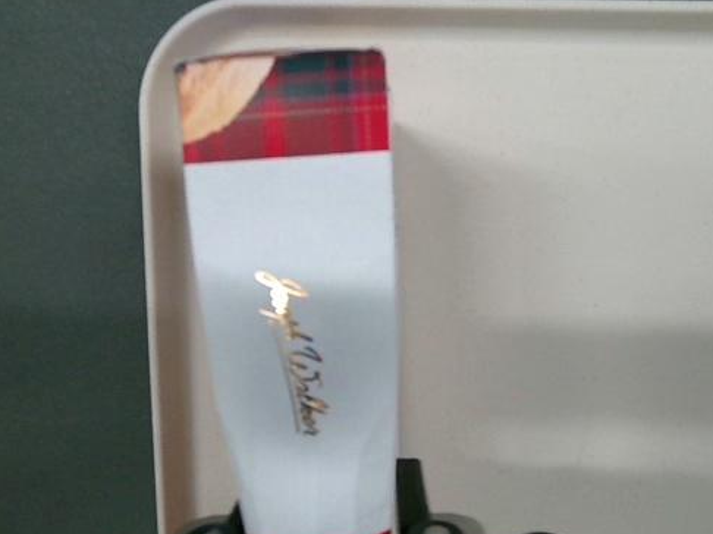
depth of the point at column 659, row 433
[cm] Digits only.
19
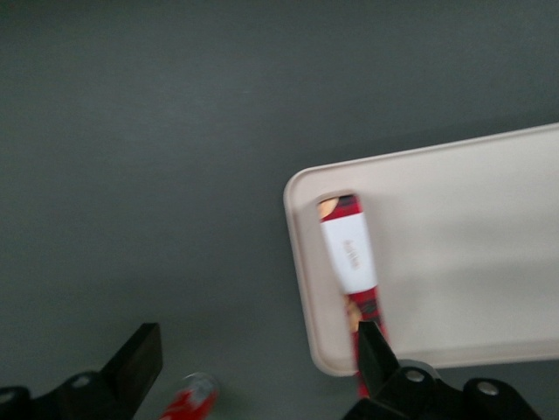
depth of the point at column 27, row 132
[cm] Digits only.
43
